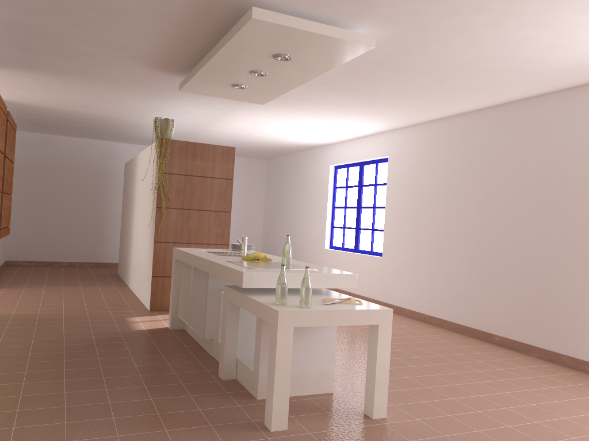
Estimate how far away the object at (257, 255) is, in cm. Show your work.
Opposite edges: (247, 254), (266, 256)
Real span: about 14.6 cm
Span in the image = sqrt((266 - 247)^2 + (256 - 254)^2) = 19 px
Focal length: about 510 px
Depth = focal length * real span / span in the image = 510 * 14.6 / 19 = 391.9 cm
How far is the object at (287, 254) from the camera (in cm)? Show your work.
Opposite edges: (288, 234), (286, 269)
Real span: about 23.8 cm
Span in the image = sqrt((288 - 286)^2 + (269 - 234)^2) = 35 px
Depth = focal length * real span / span in the image = 510 * 23.8 / 35 = 346.8 cm
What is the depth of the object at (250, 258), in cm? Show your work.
Opposite edges: (241, 257), (259, 259)
Real span: about 14.4 cm
Span in the image = sqrt((259 - 241)^2 + (259 - 257)^2) = 18 px
Depth = focal length * real span / span in the image = 510 * 14.4 / 18 = 408.0 cm
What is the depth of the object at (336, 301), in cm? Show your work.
Opposite edges: (323, 304), (351, 297)
Real span: about 18.0 cm
Span in the image = sqrt((351 - 323)^2 + (304 - 297)^2) = 29 px
Depth = focal length * real span / span in the image = 510 * 18.0 / 29 = 316.6 cm
